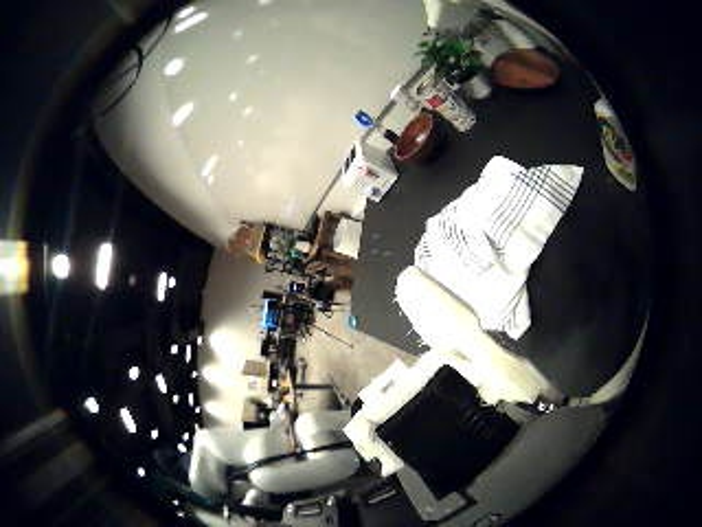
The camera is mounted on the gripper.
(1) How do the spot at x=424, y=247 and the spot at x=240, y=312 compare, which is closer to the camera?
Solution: the spot at x=424, y=247
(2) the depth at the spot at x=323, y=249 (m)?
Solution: ~1.5 meters
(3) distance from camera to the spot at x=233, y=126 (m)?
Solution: ~0.7 meters
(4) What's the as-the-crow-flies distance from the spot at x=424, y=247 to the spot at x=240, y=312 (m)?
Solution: ~6.0 meters
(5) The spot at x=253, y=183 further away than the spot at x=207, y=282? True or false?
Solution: false
